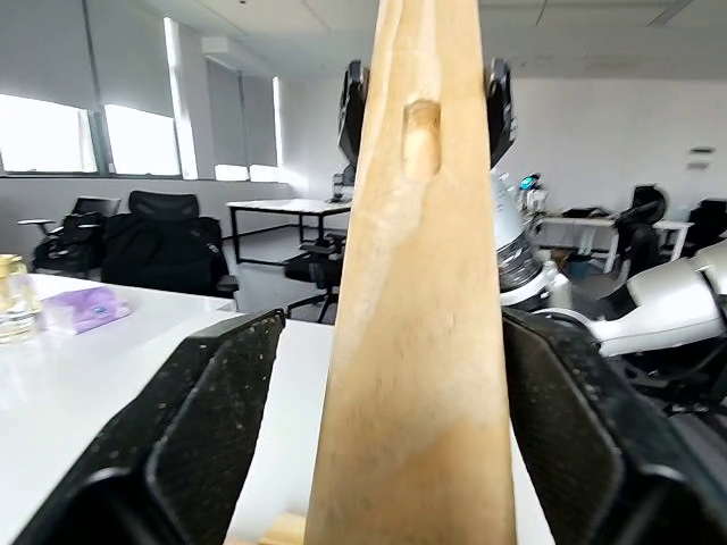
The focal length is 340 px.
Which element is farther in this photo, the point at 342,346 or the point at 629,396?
the point at 342,346

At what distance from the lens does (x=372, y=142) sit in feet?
0.307

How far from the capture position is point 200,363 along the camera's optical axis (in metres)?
0.062

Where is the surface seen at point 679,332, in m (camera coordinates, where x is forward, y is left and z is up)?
(0.297, -0.261, -0.032)

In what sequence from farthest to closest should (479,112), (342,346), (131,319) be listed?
(131,319) > (479,112) > (342,346)

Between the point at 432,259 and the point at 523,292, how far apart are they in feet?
0.894

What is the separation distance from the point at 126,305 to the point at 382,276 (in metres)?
0.873

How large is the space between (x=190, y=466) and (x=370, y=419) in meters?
0.032

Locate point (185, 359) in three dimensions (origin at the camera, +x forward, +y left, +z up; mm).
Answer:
(64, 35, -12)

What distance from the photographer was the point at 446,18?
0.112 metres

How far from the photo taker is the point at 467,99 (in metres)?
0.100

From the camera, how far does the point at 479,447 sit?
6.7 cm

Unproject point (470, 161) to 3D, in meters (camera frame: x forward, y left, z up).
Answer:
(0.091, -0.025, 0.035)

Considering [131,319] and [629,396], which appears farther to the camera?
[131,319]

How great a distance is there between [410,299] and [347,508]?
0.043 meters

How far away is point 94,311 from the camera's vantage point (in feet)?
2.293

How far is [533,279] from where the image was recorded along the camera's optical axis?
32.4 cm

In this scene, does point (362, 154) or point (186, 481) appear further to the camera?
point (362, 154)

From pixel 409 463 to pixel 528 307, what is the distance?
0.975 feet

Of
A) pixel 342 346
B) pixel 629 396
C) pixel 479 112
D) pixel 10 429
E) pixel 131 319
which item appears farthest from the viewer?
pixel 131 319

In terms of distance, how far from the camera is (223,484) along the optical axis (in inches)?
2.65

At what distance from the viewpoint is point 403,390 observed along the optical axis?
71mm
